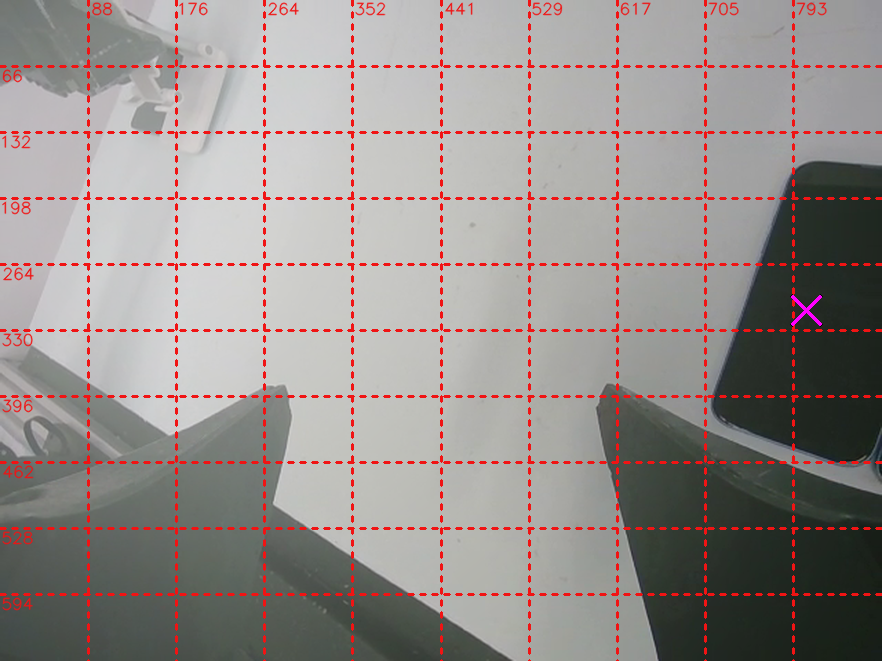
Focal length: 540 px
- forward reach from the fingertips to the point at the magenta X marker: 97mm.
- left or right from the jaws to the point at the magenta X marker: Right.
